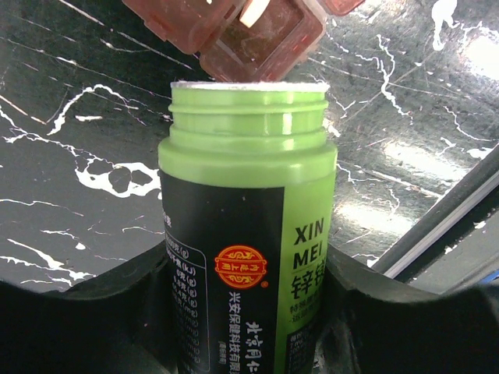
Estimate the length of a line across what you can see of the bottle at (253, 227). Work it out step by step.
Real size: about 4.7 cm
Edges: (165, 227), (329, 227)
Size in pixels = 329 - 165 = 164 px
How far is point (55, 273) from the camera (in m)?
0.200
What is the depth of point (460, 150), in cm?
16.3
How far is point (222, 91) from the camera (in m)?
0.069
